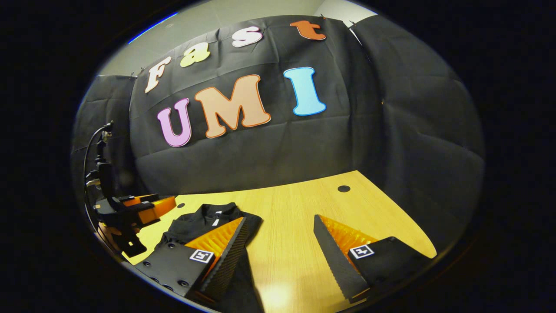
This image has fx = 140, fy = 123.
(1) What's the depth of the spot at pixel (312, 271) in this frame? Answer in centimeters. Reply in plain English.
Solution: From where the picture was taken, the spot at pixel (312, 271) is about 23.6 centimeters away.
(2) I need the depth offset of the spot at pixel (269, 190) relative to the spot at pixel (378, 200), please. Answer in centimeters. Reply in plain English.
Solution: The spot at pixel (269, 190) is more remote from the camera than the spot at pixel (378, 200) by 30.0 centimeters.
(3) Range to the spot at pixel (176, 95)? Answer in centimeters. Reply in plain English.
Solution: The z-distance from the camera to the spot at pixel (176, 95) is 60.3 centimeters.
